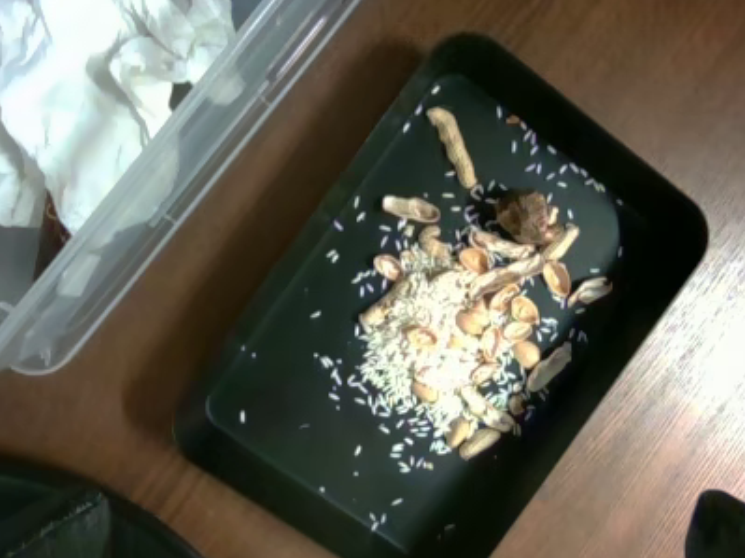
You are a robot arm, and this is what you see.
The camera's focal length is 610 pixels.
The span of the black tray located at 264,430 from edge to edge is 19.6 cm.
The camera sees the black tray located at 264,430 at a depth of 35.6 cm.
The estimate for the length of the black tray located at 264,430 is 27.9 cm.
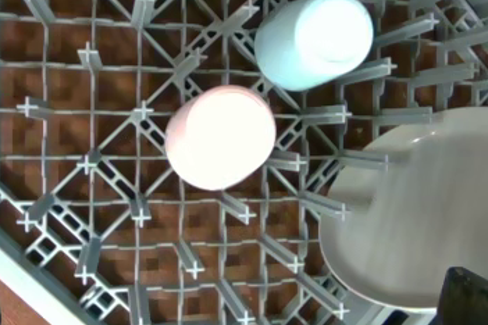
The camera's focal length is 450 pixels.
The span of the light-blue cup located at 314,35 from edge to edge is 6.1 cm.
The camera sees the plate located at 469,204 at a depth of 32.6 cm.
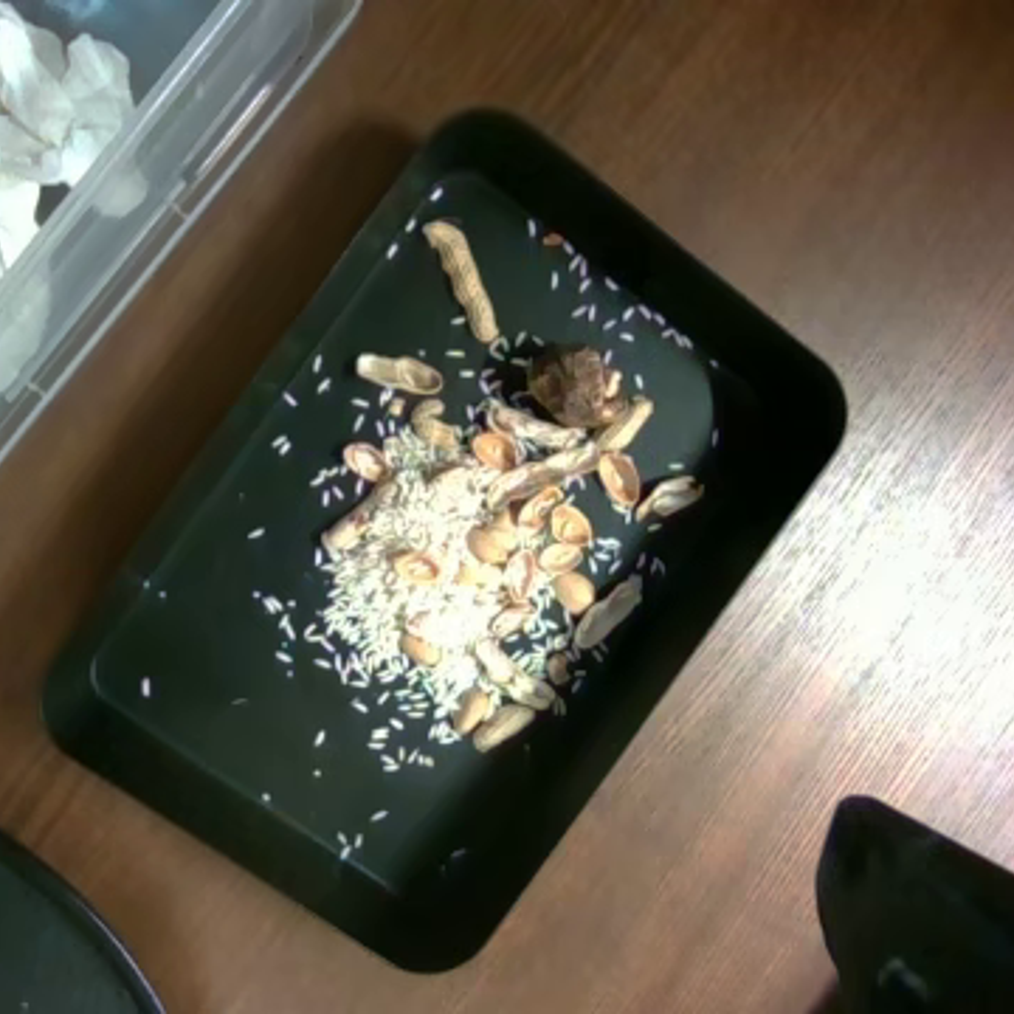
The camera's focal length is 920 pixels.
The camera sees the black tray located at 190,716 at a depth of 35.7 cm.
